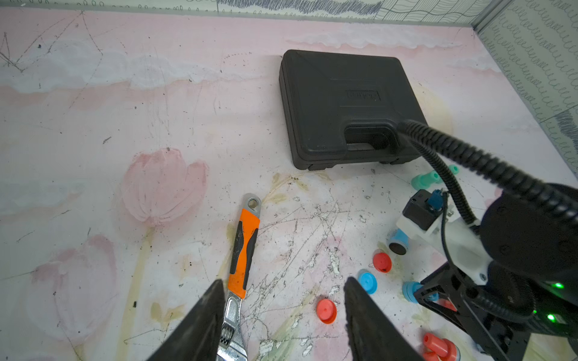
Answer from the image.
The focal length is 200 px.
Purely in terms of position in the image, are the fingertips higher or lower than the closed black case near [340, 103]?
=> lower
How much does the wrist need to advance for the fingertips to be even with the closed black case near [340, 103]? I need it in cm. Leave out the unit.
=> 27
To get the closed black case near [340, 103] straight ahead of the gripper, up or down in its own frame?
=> up
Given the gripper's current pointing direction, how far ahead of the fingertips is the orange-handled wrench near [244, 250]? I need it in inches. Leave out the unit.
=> 5
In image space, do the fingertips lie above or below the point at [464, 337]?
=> above
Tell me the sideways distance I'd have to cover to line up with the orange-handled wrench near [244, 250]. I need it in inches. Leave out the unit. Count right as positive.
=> -2
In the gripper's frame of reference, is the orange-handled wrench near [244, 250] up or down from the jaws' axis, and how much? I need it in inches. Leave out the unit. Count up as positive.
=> -4
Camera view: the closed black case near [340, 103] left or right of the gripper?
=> right
